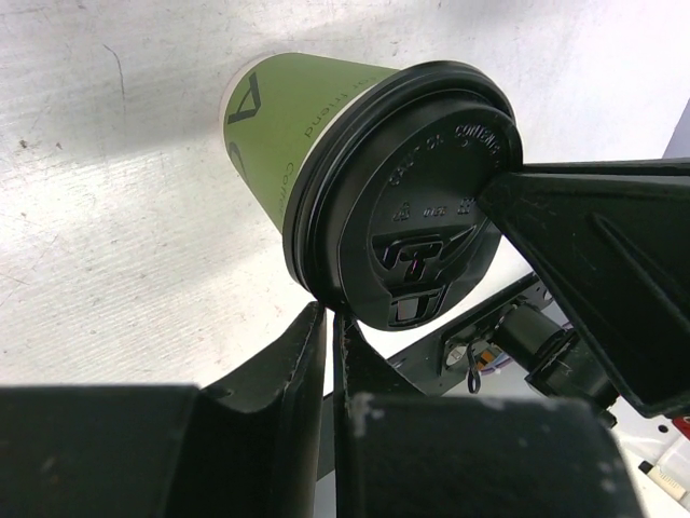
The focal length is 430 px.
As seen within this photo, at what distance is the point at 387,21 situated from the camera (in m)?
0.210

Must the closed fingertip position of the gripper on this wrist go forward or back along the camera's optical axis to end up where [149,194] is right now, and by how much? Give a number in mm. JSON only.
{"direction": "forward", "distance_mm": 44}

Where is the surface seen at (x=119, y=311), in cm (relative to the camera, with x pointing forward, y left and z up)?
(21.9, 11.6, -2.5)

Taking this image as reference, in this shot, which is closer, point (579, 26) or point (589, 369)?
point (579, 26)

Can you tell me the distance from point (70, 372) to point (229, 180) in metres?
0.133

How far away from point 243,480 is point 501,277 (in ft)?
1.413

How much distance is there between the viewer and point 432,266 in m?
0.146

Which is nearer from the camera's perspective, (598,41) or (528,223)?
(528,223)

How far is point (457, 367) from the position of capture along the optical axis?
48.8 cm

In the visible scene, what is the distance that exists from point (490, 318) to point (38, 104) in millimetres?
419

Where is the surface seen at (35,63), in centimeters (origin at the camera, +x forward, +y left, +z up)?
(14.6, 10.7, 7.0)

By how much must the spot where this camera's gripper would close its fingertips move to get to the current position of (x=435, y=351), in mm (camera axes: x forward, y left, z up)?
(299, -103, -75)

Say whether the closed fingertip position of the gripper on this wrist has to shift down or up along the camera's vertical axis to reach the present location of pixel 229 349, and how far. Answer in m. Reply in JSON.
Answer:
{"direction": "down", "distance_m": 0.039}

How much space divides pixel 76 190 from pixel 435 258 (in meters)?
0.149

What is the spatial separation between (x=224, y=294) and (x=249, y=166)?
0.115m

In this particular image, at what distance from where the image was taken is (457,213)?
0.139 m

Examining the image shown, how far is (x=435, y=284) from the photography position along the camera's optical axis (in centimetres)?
15.2

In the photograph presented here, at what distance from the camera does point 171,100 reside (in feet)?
0.580

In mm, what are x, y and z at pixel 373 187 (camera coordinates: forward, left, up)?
(112, -8, 20)

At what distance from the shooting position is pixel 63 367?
219mm

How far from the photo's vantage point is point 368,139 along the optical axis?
11.1 cm

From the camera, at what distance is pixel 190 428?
0.105 feet

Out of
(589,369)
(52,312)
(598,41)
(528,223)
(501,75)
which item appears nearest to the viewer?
(528,223)

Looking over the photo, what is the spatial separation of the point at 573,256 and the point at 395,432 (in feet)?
0.375

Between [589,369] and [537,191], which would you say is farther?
[589,369]

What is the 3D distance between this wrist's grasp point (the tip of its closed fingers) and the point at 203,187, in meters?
0.101

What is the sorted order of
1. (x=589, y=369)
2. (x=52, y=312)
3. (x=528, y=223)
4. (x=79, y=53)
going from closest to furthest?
(x=528, y=223)
(x=79, y=53)
(x=52, y=312)
(x=589, y=369)
